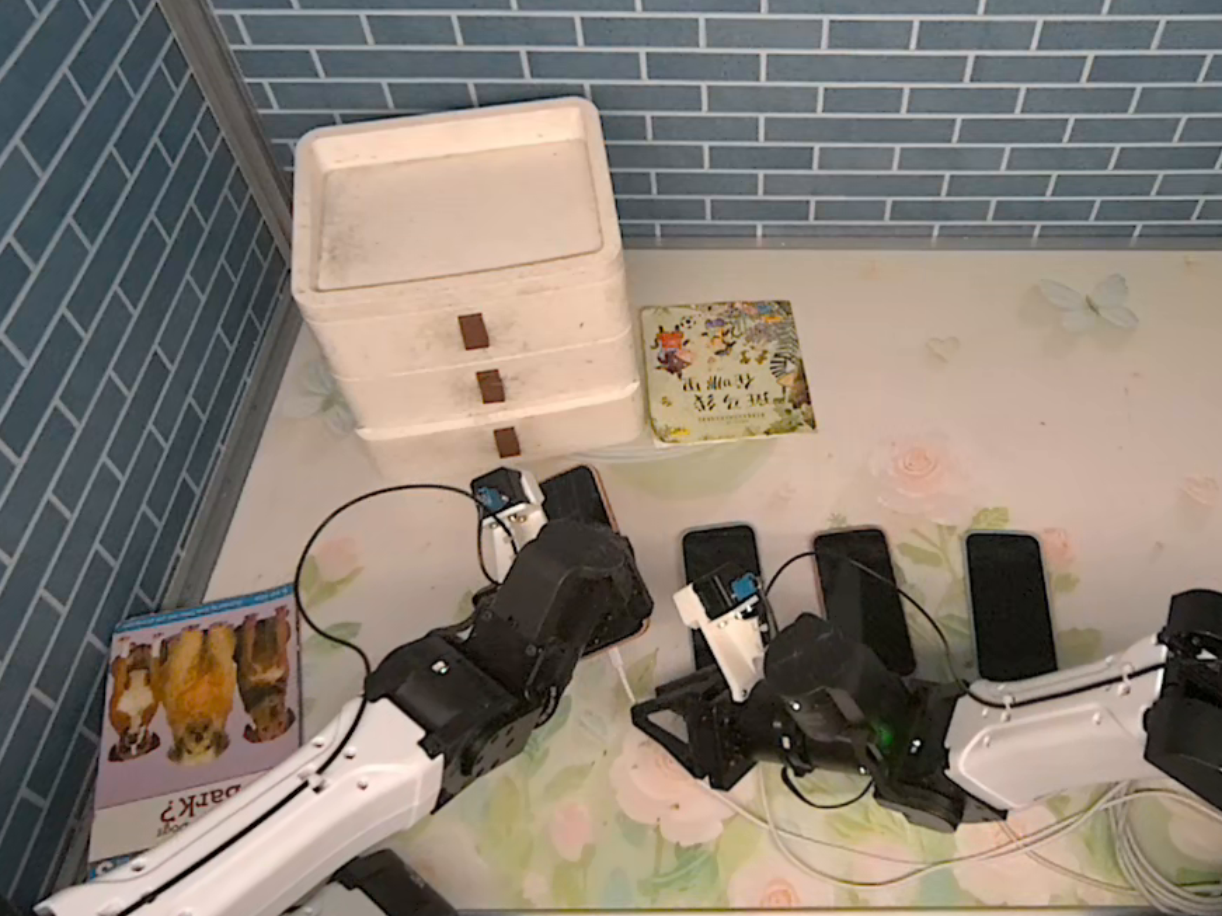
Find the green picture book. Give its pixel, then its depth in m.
(727, 369), 1.114 m
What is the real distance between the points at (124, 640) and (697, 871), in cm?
54.0
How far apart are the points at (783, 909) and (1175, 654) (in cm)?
42.2
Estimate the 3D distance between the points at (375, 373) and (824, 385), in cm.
45.3
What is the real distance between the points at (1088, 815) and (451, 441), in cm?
63.8
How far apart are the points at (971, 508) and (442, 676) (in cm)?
57.2
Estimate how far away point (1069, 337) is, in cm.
115.7
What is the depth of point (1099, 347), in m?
1.15
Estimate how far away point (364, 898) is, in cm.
64.8
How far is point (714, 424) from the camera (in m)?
1.06
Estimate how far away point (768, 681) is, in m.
0.67
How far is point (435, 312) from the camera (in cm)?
86.8
